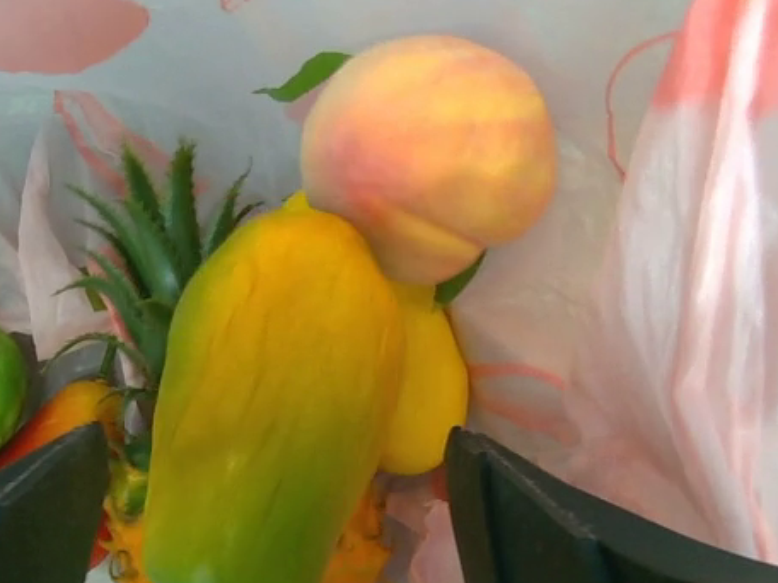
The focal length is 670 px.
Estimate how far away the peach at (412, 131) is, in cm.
19.0
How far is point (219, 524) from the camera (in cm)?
15.7
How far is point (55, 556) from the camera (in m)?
0.109
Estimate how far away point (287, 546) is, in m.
0.161
